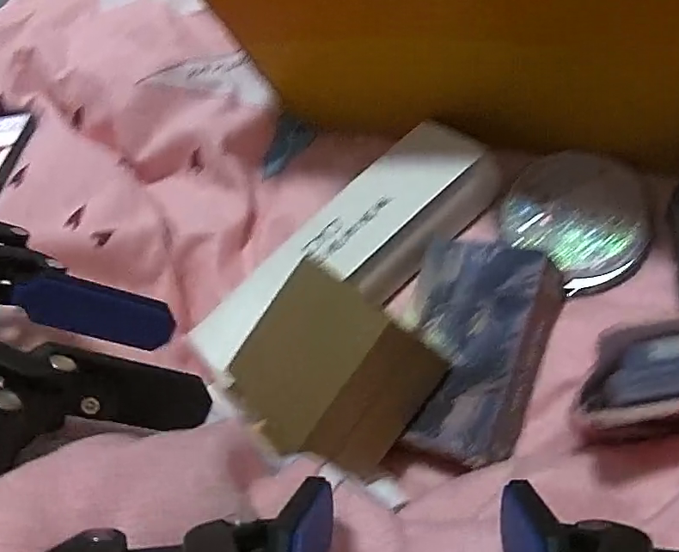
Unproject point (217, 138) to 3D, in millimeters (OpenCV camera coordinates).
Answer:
(-70, -78, 357)

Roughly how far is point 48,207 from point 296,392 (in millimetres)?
203

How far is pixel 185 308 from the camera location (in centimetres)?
34.1

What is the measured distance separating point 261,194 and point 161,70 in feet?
0.333

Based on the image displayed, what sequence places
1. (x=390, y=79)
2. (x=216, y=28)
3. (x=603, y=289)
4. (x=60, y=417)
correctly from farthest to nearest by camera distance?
(x=216, y=28), (x=390, y=79), (x=603, y=289), (x=60, y=417)

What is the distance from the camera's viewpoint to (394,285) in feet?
0.942

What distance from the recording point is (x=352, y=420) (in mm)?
221

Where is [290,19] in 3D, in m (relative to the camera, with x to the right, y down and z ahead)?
(-0.025, -0.122, 0.290)

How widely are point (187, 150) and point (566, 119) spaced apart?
21.1 cm

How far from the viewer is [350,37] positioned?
286 millimetres

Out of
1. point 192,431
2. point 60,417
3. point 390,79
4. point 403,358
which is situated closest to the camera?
point 60,417

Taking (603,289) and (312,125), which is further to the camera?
(312,125)

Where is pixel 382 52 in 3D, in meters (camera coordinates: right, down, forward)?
(0.018, -0.104, 0.287)

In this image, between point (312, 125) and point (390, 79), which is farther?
point (312, 125)

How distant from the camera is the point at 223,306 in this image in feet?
1.008

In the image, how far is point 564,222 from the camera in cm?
27.1

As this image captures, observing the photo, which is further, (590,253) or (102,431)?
(590,253)

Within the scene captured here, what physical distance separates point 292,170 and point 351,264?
10.9 centimetres

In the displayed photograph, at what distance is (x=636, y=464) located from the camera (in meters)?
0.200

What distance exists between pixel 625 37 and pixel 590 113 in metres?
0.052

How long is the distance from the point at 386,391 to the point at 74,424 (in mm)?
111

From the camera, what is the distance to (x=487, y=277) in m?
0.250

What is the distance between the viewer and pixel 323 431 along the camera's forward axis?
0.216m
